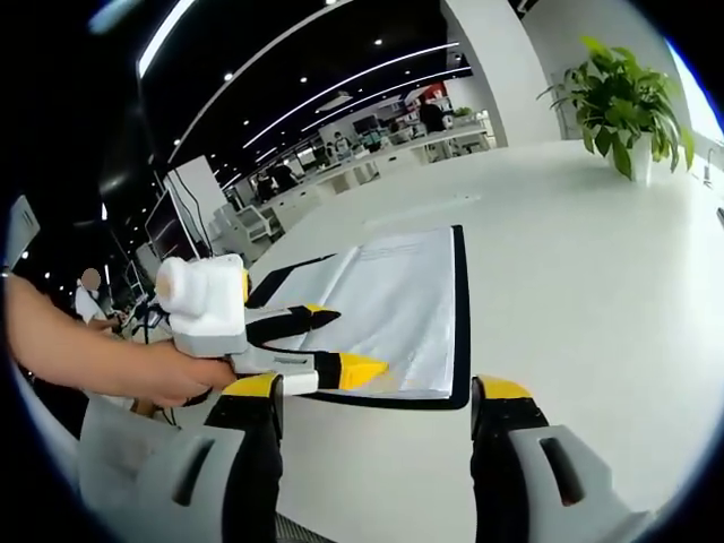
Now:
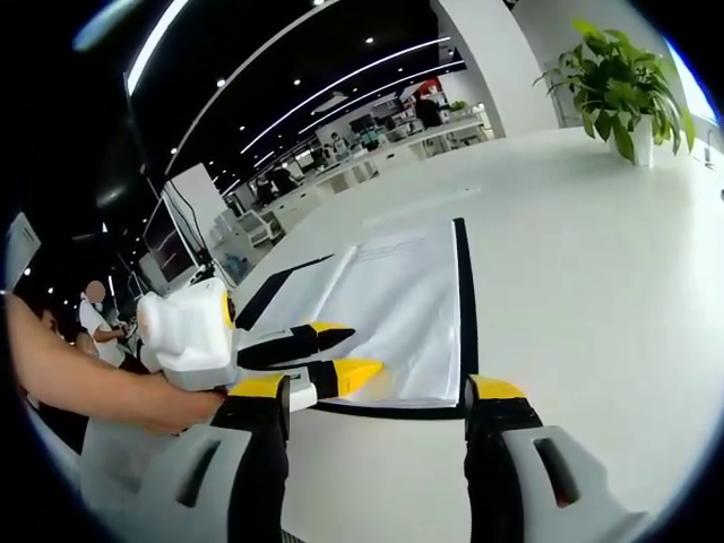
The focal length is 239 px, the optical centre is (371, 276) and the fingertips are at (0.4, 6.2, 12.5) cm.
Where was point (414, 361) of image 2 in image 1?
[412, 356]
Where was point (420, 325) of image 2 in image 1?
[418, 323]
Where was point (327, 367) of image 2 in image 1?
[332, 358]
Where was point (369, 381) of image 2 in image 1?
[371, 379]
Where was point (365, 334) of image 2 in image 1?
[367, 331]
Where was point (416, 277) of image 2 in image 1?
[415, 279]
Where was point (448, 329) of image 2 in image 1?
[445, 328]
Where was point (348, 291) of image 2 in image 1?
[350, 290]
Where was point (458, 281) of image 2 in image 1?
[455, 284]
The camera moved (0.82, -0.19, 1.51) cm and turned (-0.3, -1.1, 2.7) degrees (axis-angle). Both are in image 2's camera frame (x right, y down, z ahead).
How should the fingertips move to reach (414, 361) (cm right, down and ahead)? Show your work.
Same point in image 1: (412, 356)
Lens distortion: small
Without the rotation = (412, 356) rotated by (0.3, 1.1, -2.7) degrees = (420, 353)
Shift in y = 353 - 361 = -8 px, too small to triangulate
Depth by eye ~ 18.8 cm
Right of the camera ~ 3.5 cm
Down from the camera ~ 7.0 cm
Offset = (right, down, depth) - fingertips = (3.5, 7.0, 18.8) - (0.4, 6.2, 12.5) = (3.1, 0.8, 6.3) cm
If I closed now, would that point be between the fingertips? no
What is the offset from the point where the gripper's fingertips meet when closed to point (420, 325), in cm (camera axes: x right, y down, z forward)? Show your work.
Same point in image 1: (418, 323)
Lens distortion: small
Without the rotation = (418, 323) rotated by (0.3, 1.1, -2.7) degrees = (425, 320)
Shift in x = 425 - 420 = 5 px, too small to triangulate
Depth by eye ~ 22.0 cm
Right of the camera = (x - centre x) * depth / focal length = (420 - 371) * 22.0 / 239 = 4.5 cm
Down from the camera = (y - centre y) * depth / focal length = (325 - 276) * 22.0 / 239 = 4.5 cm
Offset = (right, down, depth) - fingertips = (4.5, 4.5, 22.0) - (0.4, 6.2, 12.5) = (4.1, -1.7, 9.5) cm
If I closed now, would that point be between the fingertips? no
